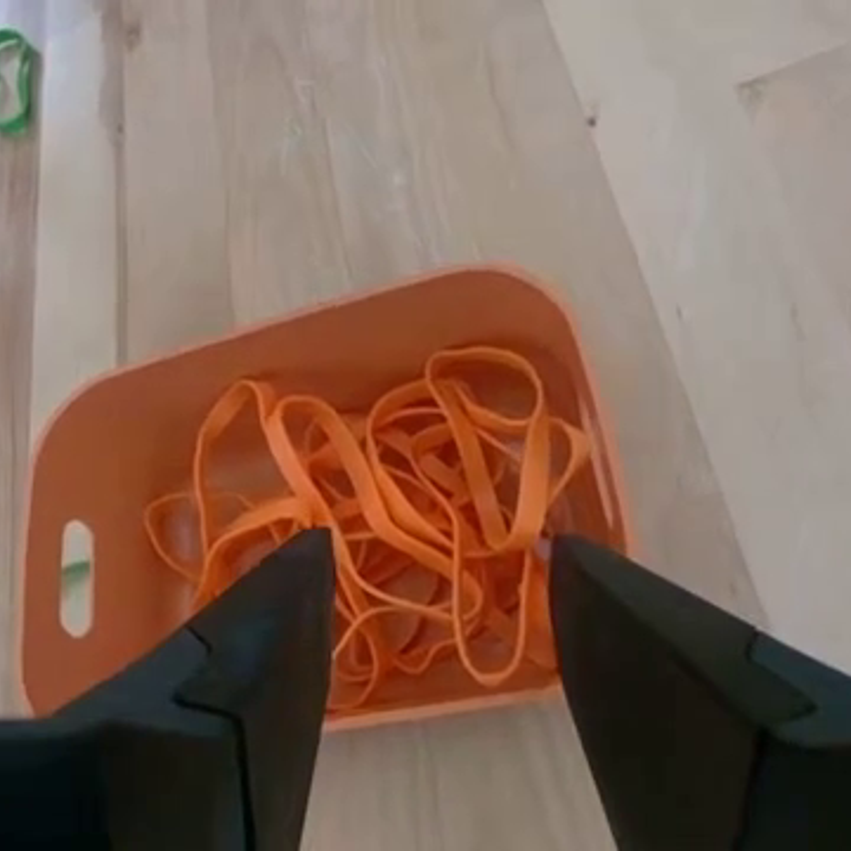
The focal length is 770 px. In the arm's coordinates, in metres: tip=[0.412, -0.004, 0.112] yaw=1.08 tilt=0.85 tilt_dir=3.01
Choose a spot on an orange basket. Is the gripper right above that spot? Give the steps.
Orange basket: at (351, 346)
Spot straight below the gripper: (571, 658)
Error right in the image ≈ -0.046 m
Error up in the image ≈ 0.079 m
Image right, in the arm's axes = (cos(yaw), sin(yaw)) = (cos(1.08), sin(1.08)) = (0.471, 0.882)
Image up, in the arm's axes = (-sin(yaw), cos(yaw)) = (-0.882, 0.471)
Move = error right × image right + error up × image up = -0.046 × (0.471, 0.882) + 0.079 × (-0.882, 0.471) = (-0.091, -0.003) m
New position = tip + move = (0.412, -0.004) + (-0.091, -0.003) = (0.321, -0.007) m
Distance to move = √((-0.091)² + (-0.003)²) = 0.091 m
Lined up (within 0.02 m)? 0.091 ≥ 0.02, so no
